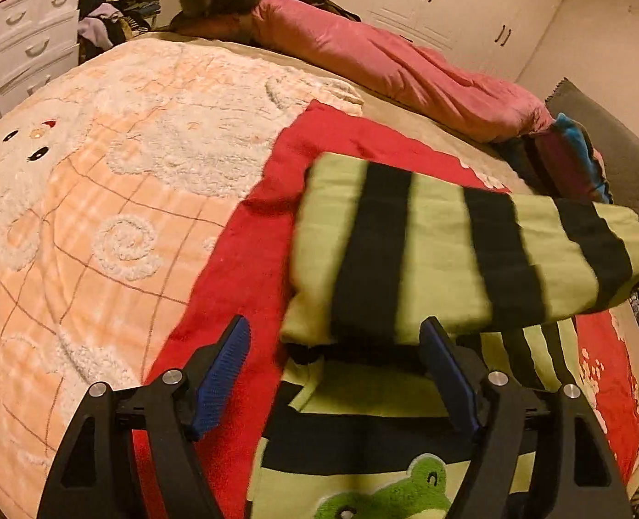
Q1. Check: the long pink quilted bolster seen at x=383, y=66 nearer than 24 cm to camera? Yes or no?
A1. no

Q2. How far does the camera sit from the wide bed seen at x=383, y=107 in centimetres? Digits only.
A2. 57.3

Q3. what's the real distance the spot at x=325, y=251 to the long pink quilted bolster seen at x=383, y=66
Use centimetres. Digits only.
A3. 64.4

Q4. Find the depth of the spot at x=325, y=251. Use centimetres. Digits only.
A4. 16.8

